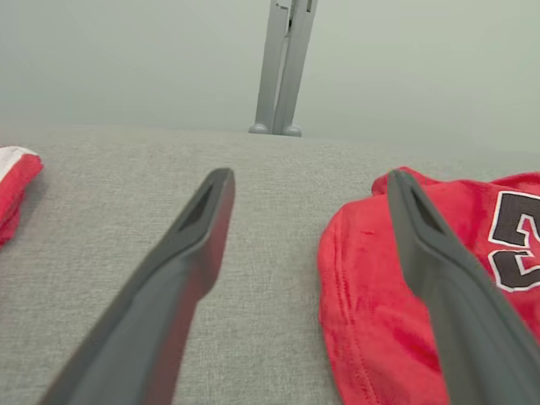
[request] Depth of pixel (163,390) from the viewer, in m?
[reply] roughly 0.069 meters
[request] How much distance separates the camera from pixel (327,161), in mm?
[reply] roughly 411 millimeters
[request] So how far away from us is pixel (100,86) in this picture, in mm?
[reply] roughly 674 millimeters
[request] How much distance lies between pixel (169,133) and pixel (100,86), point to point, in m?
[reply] roughly 0.345 meters
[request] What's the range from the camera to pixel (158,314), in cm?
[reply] roughly 7.0 centimeters
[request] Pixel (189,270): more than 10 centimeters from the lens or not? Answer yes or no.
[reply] no
